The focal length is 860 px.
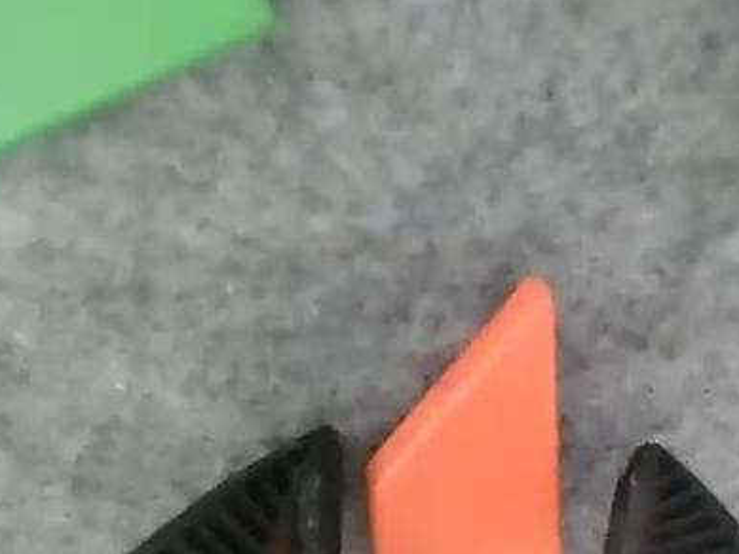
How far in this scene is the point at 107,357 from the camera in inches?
5.00

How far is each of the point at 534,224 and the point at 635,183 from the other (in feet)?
0.054

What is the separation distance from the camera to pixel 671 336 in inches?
5.53

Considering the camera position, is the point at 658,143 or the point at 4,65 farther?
the point at 658,143

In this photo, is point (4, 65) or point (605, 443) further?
point (605, 443)

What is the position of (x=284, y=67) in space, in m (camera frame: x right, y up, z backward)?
(-0.012, 0.029, -0.120)

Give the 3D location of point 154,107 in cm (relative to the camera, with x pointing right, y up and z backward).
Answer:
(-2.9, 2.3, -11.9)

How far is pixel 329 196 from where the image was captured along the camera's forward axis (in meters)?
0.126

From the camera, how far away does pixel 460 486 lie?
0.410 feet

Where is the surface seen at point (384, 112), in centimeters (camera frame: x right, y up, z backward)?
(0.2, 2.3, -12.4)

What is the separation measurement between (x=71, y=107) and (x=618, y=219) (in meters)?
0.080

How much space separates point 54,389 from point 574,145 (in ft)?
0.279

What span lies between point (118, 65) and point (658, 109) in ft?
0.251

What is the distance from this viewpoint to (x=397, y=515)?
0.407 ft

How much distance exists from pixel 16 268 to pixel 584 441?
3.66 inches

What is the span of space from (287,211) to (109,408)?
40mm

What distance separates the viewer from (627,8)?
125mm

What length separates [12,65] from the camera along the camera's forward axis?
105mm

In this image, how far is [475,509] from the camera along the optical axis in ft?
0.415

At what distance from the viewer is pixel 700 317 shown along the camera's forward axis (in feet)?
0.460
